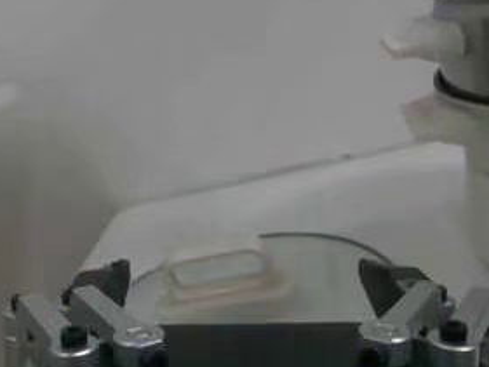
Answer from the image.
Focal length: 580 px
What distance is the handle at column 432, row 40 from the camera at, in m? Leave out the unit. 0.371
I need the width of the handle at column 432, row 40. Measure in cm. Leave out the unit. 5.0
